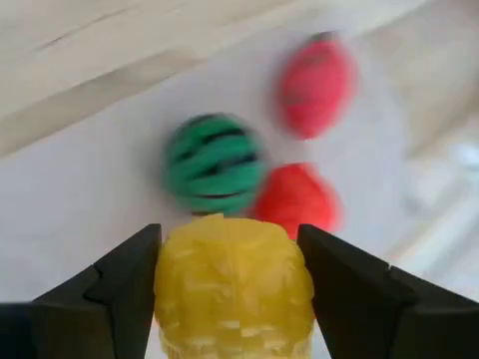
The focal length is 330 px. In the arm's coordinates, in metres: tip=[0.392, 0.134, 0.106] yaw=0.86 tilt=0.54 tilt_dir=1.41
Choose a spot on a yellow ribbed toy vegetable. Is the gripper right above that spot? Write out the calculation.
Yellow ribbed toy vegetable: pixel (235, 289)
Spot straight below the gripper: (236, 237)
Gap right in the image ≈ -0.017 m
Gap up in the image ≈ -0.005 m
Image right, in the arm's axes = (cos(yaw), sin(yaw)) = (cos(0.86), sin(0.86)) = (0.652, 0.758)
Image up, in the arm's axes = (-sin(yaw), cos(yaw)) = (-0.758, 0.652)
Move = gap right · image right + gap up · image up = -0.017 · (0.652, 0.758) + (-0.005) · (-0.758, 0.652) = (-0.007, -0.016) m
Target = tip + move = (0.392, 0.134) + (-0.007, -0.016) = (0.385, 0.118) m
Distance to move = √((-0.007)² + (-0.016)²) = 0.017 m
Lined up (within 0.02 m)? 0.017 < 0.02, so yes
